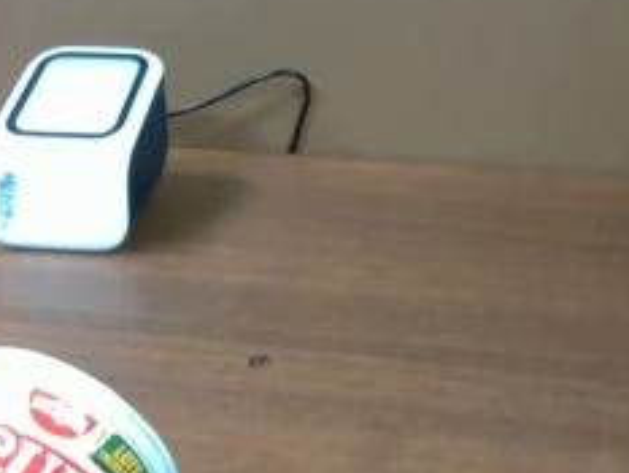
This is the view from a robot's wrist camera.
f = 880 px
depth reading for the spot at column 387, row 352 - 43.3 cm
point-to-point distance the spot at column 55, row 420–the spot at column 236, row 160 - 38.3 cm
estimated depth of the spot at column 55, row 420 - 26.8 cm
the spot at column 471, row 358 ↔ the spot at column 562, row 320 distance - 6.1 cm
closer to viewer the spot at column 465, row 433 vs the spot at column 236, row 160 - the spot at column 465, row 433
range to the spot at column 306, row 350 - 43.8 cm
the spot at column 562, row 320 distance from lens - 45.2 cm
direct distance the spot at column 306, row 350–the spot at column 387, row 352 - 4.0 cm
